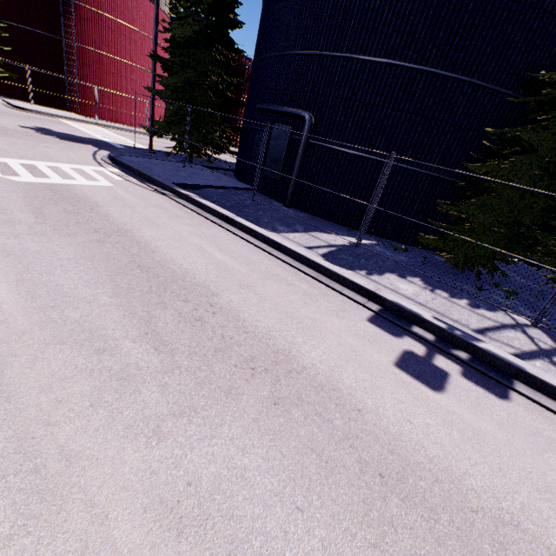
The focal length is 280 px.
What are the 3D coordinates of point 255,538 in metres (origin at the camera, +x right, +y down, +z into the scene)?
(-0.17, 2.01, 2.15)

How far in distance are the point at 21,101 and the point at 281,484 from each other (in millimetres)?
40023

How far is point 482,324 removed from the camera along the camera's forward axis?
23.2 feet

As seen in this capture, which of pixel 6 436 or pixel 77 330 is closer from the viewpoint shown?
pixel 6 436

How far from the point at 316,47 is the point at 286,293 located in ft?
36.0

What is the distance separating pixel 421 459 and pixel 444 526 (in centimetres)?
63

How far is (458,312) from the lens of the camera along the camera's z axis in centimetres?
740

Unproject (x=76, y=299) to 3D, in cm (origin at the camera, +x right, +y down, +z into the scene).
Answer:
(-293, 31, 405)

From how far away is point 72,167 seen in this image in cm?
1051

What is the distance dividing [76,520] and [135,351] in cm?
173

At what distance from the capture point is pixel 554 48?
9.33 m

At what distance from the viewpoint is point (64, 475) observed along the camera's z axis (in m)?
2.20

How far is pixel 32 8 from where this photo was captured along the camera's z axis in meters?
24.5

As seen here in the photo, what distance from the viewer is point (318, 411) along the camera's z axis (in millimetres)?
3348

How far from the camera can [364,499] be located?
2594 mm

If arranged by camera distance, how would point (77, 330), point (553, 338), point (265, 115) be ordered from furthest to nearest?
point (265, 115) > point (553, 338) > point (77, 330)

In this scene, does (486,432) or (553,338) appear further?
(553,338)

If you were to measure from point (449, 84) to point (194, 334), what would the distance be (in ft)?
39.4

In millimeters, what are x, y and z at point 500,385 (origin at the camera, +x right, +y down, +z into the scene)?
(3814, 1836, 4758)

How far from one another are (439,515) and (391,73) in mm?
12473

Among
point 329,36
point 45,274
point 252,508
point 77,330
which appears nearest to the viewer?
point 252,508

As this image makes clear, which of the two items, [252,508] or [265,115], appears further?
[265,115]

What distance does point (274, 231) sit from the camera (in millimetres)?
10258
